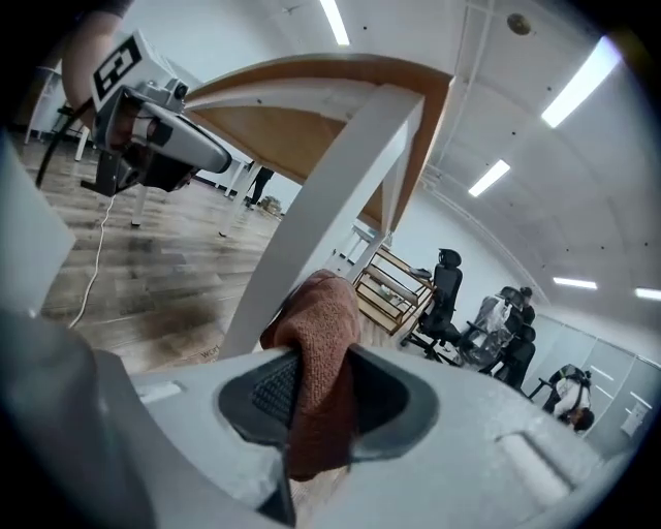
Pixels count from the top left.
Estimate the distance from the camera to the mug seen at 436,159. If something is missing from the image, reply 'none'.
none
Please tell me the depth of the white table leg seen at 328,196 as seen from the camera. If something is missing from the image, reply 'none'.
13cm
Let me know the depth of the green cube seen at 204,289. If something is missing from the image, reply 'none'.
none
